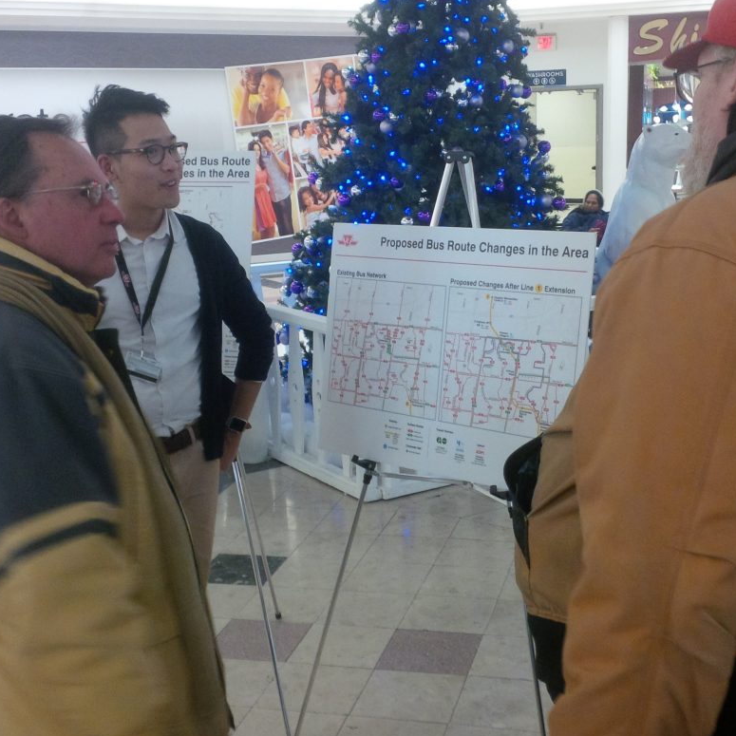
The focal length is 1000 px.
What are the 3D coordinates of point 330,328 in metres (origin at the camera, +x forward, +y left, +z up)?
(2.54, 0.10, 0.10)

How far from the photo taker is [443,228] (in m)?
2.29

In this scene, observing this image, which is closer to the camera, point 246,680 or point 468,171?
point 468,171

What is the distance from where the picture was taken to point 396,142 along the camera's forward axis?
4.71m

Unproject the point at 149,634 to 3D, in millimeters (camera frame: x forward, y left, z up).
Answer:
(1220, 264, -322)

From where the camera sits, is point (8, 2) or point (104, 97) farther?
point (8, 2)

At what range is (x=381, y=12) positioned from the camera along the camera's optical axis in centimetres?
470

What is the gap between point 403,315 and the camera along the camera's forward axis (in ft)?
7.84

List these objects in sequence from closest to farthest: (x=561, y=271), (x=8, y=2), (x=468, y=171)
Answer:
1. (x=561, y=271)
2. (x=468, y=171)
3. (x=8, y=2)

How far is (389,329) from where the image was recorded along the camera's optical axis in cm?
241

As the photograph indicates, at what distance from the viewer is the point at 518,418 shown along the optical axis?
223 centimetres

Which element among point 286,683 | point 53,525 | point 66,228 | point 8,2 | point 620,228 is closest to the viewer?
point 53,525

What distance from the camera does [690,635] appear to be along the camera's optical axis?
1004mm

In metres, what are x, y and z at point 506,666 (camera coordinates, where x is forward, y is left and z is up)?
(3.07, -0.43, -0.92)

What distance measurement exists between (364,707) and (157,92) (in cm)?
741

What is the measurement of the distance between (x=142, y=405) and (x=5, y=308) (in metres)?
1.15

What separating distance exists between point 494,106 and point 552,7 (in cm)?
686

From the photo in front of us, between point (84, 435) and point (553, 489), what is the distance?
0.58m

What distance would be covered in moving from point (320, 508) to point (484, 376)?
8.14 ft

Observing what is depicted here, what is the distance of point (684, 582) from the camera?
39.6 inches

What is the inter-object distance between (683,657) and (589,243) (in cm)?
124

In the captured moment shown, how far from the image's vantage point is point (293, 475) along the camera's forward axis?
5105mm
